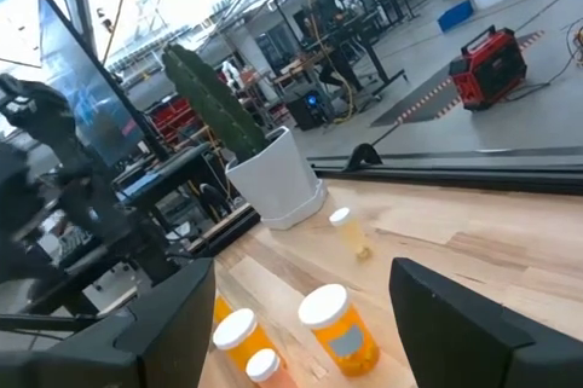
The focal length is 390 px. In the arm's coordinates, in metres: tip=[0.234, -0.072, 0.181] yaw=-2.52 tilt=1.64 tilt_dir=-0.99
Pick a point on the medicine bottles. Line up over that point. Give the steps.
Medicine bottles: at (340, 335)
Where the gripper would land: below the image
Gap right in the image: about -0.032 m
Gap up in the image: about 0.170 m
Image right, in the arm's axes = (cos(yaw), sin(yaw)) = (cos(-2.52), sin(-2.52)) = (-0.813, -0.582)
Image up, in the arm's axes = (-sin(yaw), cos(yaw)) = (0.582, -0.813)
Move = gap right * image right + gap up * image up = -0.032 * (-0.813, -0.582) + 0.170 * (0.582, -0.813) = (0.125, -0.120) m
Target = tip + move = (0.234, -0.072) + (0.125, -0.120) = (0.359, -0.192) m
Distance to move = sqrt(0.125^2 + (-0.120)^2) = 0.173 m
Lined up before moving (within 0.02 m)? 0.173 >= 0.02, so no
